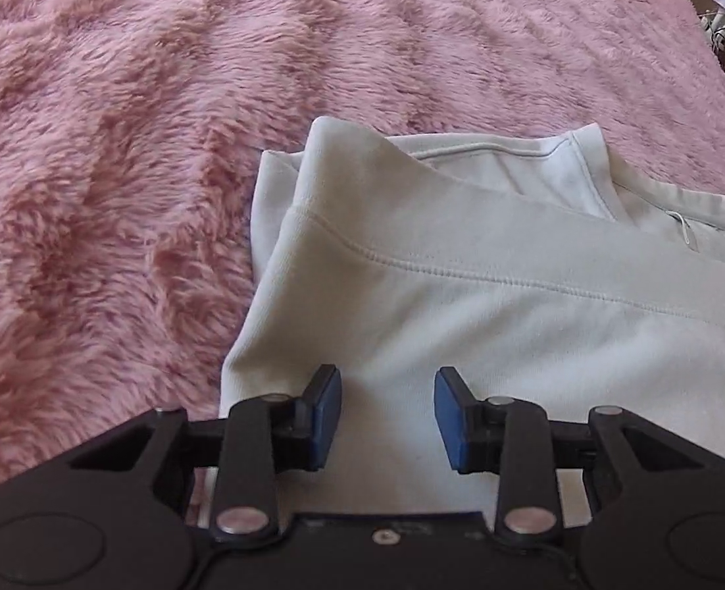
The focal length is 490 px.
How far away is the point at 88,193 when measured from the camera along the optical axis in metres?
0.157

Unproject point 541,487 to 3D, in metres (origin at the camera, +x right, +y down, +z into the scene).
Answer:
(0.027, 0.030, 0.069)

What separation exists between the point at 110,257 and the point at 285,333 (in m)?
0.064

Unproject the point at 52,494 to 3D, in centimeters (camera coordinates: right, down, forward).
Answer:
(-4.8, 3.1, 6.0)

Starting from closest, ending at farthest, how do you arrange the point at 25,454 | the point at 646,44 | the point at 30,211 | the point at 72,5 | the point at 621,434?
the point at 621,434, the point at 25,454, the point at 30,211, the point at 72,5, the point at 646,44

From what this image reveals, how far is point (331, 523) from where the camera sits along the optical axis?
0.063 meters

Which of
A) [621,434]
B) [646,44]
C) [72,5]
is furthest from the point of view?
[646,44]

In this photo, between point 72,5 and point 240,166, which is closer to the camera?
point 240,166

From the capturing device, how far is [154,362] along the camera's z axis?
0.130m

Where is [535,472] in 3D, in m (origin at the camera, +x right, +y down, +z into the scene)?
(0.028, 0.029, 0.074)

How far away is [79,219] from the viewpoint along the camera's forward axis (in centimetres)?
15.0

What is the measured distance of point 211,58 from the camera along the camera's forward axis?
0.750ft

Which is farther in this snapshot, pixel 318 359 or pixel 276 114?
pixel 276 114

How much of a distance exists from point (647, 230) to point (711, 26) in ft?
5.047

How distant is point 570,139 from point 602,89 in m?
0.180

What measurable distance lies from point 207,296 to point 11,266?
68mm

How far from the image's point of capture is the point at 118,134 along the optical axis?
17.8 centimetres

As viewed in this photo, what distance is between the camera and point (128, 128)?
0.597 feet

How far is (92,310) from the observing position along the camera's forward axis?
0.437 ft

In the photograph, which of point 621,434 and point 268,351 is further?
point 268,351

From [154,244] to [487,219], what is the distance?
125 mm

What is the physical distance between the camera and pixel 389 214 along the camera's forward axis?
177 millimetres

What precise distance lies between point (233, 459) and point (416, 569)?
0.037 metres
